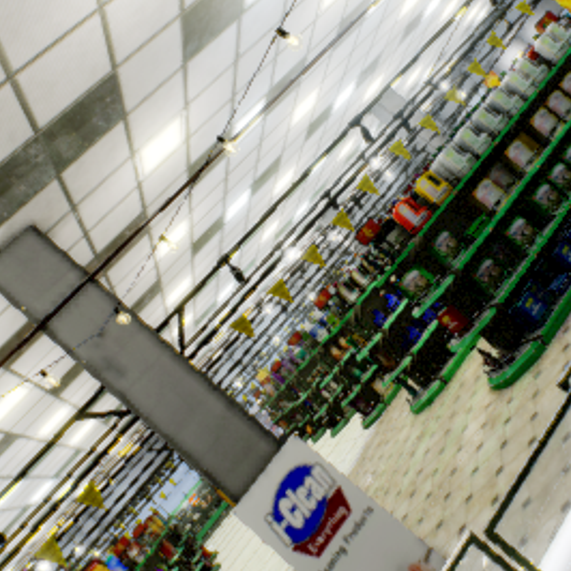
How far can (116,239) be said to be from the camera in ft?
31.2

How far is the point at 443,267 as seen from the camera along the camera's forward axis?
8.41 m

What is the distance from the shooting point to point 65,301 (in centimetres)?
687

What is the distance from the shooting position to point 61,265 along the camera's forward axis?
7006 mm

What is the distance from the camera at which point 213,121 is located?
924 centimetres

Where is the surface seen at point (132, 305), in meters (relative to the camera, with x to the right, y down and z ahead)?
(-2.74, 0.29, 12.79)

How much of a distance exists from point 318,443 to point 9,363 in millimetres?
12992

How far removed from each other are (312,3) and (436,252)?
385 centimetres

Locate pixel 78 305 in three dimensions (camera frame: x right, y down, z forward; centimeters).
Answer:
(-200, 16, 693)

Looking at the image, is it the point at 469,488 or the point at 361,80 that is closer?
the point at 469,488

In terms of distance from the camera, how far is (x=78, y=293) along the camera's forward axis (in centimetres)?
696

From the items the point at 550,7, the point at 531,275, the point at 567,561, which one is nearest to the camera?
the point at 567,561

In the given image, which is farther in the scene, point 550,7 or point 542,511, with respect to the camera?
point 550,7

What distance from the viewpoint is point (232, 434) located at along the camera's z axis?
678 cm

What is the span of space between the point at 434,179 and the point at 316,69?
14.1 ft

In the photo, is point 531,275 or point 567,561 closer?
point 567,561

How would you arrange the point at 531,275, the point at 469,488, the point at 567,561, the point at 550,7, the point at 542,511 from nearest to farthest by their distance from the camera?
the point at 567,561, the point at 542,511, the point at 469,488, the point at 531,275, the point at 550,7

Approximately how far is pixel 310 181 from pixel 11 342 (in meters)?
11.6

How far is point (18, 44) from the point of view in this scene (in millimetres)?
4842

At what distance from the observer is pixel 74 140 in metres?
6.52

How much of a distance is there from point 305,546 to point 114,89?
4448 millimetres

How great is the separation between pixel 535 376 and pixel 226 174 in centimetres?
637

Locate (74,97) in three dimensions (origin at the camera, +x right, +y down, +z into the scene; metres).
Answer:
(-1.82, -1.66, 5.96)
